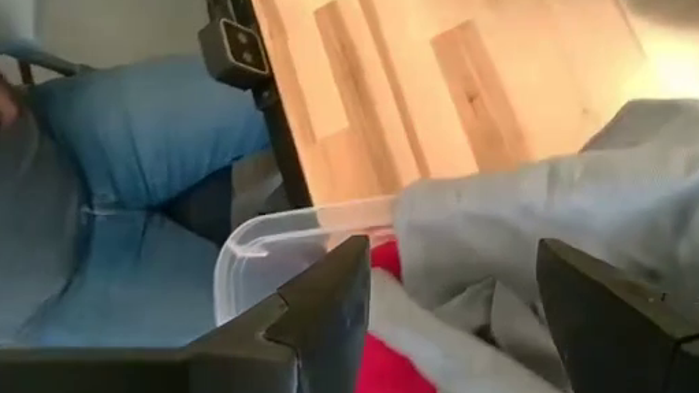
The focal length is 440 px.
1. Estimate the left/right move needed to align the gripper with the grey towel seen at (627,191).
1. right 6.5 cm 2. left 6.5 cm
1. right 6.5 cm
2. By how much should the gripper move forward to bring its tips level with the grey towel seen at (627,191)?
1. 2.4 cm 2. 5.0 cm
2. 5.0 cm
